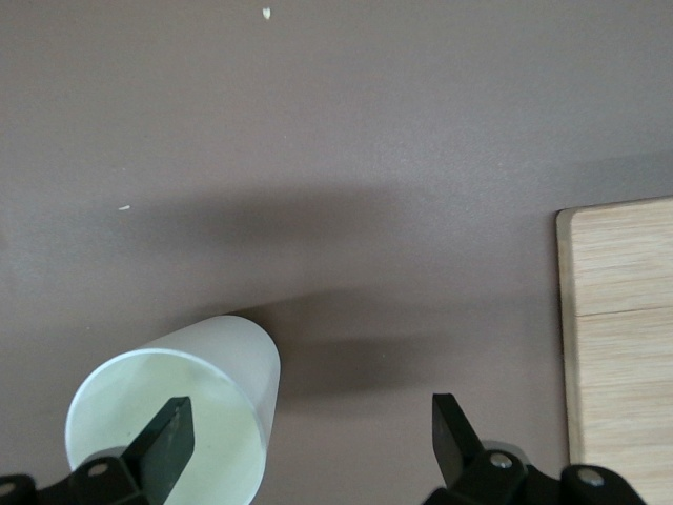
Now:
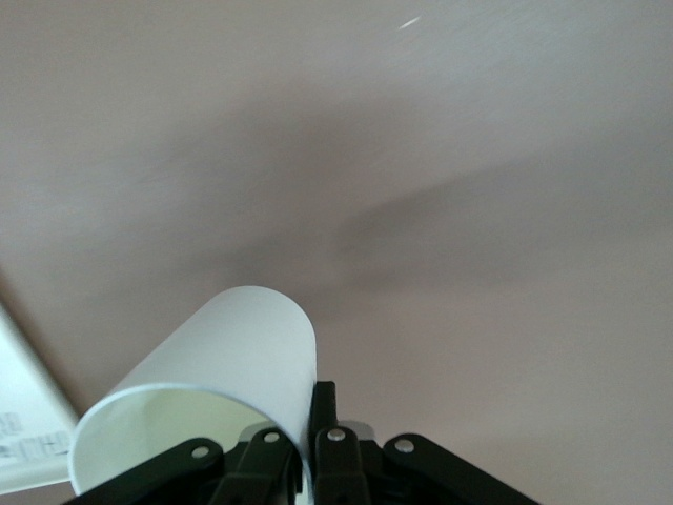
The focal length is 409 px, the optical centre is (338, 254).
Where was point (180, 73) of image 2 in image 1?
out of view
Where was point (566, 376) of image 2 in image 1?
out of view
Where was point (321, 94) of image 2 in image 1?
[34, 254]
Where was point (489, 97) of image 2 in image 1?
[194, 291]
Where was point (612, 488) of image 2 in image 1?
out of view
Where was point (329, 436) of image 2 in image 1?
on the gripper
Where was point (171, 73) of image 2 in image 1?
out of view
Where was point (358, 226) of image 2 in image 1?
[56, 392]
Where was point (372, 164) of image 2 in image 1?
[77, 332]
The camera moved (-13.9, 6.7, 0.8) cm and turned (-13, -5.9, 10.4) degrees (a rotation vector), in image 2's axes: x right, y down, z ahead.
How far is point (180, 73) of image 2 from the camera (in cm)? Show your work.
Match in image 1: out of view, so can't triangulate
Estimated depth: about 23.5 cm
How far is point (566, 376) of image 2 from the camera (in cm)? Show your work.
Match in image 1: out of view, so can't triangulate
Estimated depth: about 27.8 cm
